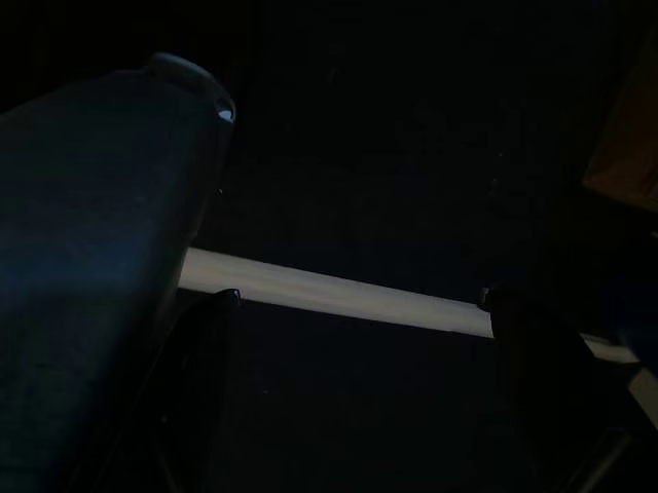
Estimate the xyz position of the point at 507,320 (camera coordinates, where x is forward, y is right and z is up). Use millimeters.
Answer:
(97, 42, -19)

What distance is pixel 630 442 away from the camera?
0.206 ft

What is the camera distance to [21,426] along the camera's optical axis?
0.222 ft

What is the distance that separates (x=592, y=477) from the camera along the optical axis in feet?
0.222

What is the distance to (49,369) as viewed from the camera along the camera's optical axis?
76 millimetres

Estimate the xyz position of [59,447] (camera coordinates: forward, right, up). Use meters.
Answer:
(0.069, -0.046, -0.035)

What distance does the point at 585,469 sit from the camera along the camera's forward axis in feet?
0.223

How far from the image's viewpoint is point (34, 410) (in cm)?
7.0

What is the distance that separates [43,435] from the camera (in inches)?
2.69

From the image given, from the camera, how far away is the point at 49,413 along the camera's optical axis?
7.1 cm

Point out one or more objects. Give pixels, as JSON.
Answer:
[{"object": "white pipe", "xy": [329, 293]}]
